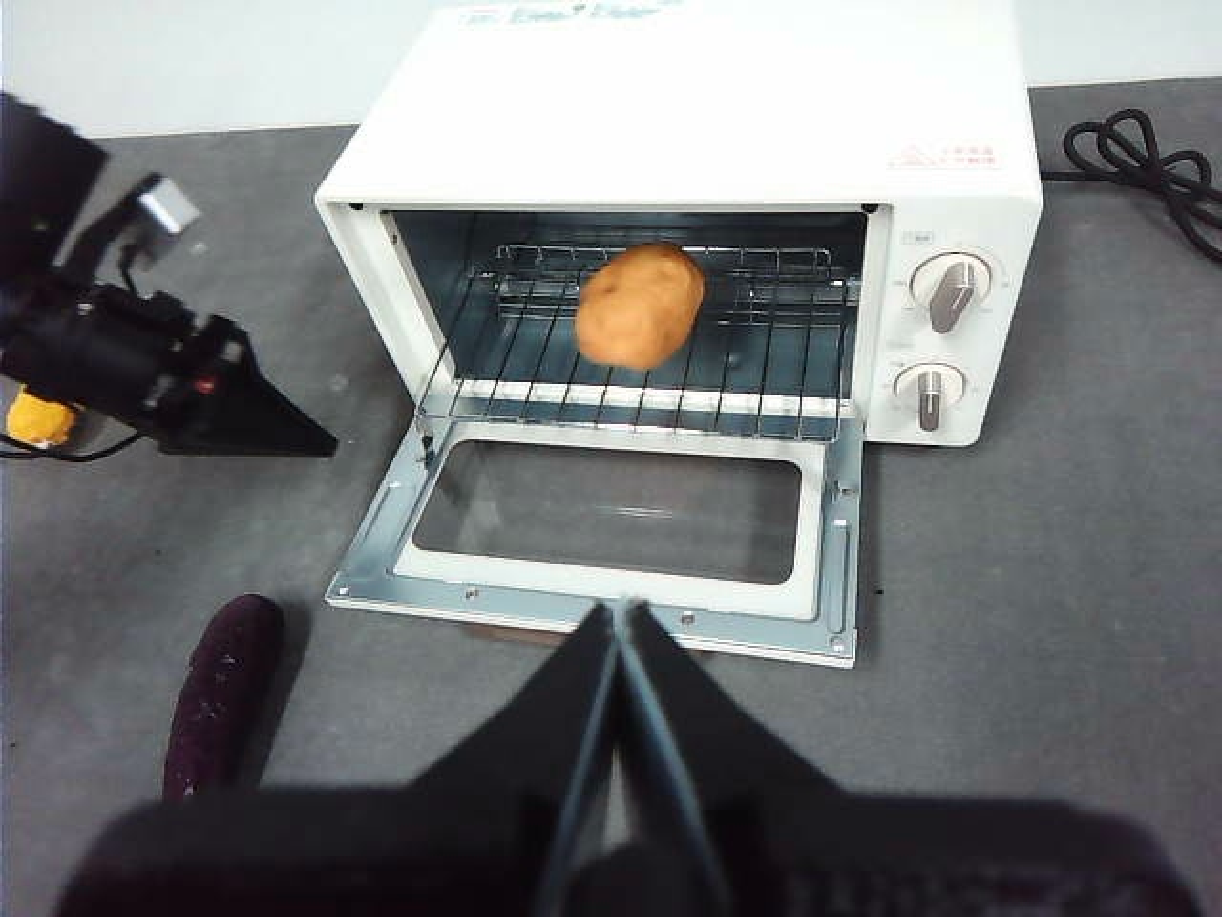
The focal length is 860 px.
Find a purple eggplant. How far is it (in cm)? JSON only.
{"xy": [220, 698], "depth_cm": 46.1}
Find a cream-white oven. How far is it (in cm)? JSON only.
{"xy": [726, 115], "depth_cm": 45.4}
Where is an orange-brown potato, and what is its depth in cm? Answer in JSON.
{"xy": [640, 304], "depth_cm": 47.8}
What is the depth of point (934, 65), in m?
0.459
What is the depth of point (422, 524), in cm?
55.2
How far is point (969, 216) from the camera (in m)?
0.397
